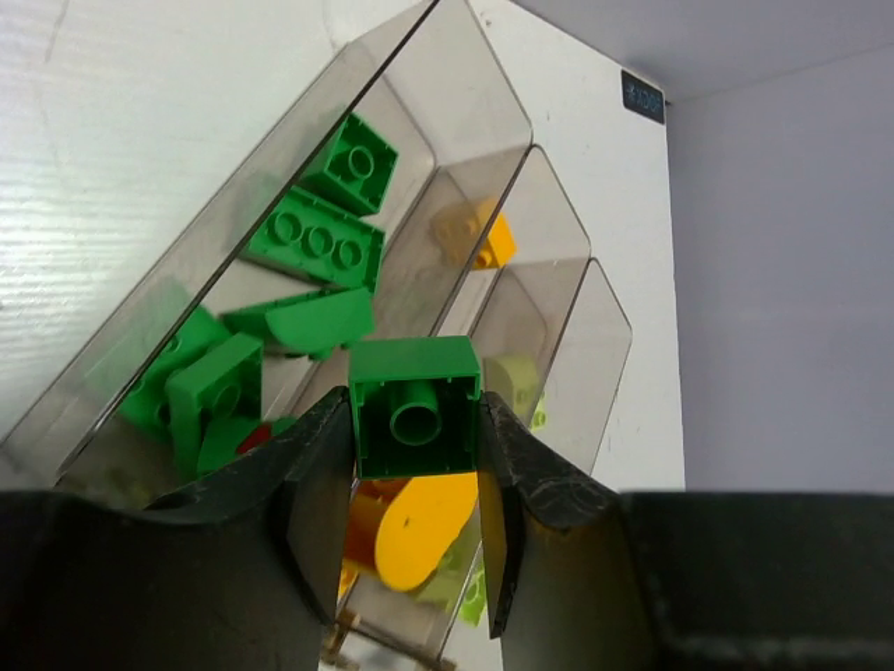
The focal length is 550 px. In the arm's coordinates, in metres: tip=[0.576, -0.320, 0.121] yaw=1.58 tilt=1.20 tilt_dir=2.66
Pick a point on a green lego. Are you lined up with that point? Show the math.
Green lego: at (414, 387)
Going straight down, the gripper lands at: (416, 402)
Gap right in the picture: about -0.013 m
Gap up in the picture: about 0.004 m
Picture right, in the arm's axes = (cos(yaw), sin(yaw)) = (cos(1.58), sin(1.58)) = (-0.009, 1.000)
Picture up, in the arm's axes = (-sin(yaw), cos(yaw)) = (-1.000, -0.009)
Move = gap right * picture right + gap up * picture up = -0.013 * (-0.009, 1.000) + 0.004 * (-1.000, -0.009) = (-0.004, -0.013) m
Target = tip + move = (0.576, -0.320) + (-0.004, -0.013) = (0.572, -0.333) m
Length of the move = sqrt((-0.004)^2 + (-0.013)^2) = 0.014 m
Lined up (within 0.02 m)? 0.014 < 0.02, so yes
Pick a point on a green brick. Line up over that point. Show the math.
Green brick: at (309, 238)
Going straight down, the gripper lands at: (416, 402)
Gap right in the picture: about 0.021 m (measured parallel to the ground, though from here the point appears left of the landing spot)
Gap up in the picture: about 0.063 m
Picture right, in the arm's axes = (cos(yaw), sin(yaw)) = (cos(1.58), sin(1.58)) = (-0.009, 1.000)
Picture up, in the arm's axes = (-sin(yaw), cos(yaw)) = (-1.000, -0.009)
Move = gap right * picture right + gap up * picture up = 0.021 * (-0.009, 1.000) + 0.063 * (-1.000, -0.009) = (-0.063, 0.020) m
Target = tip + move = (0.576, -0.320) + (-0.063, 0.020) = (0.513, -0.300) m
Length of the move = sqrt((-0.063)^2 + 0.020^2) = 0.066 m
Lined up before moving (within 0.02 m)? 0.066 >= 0.02, so no
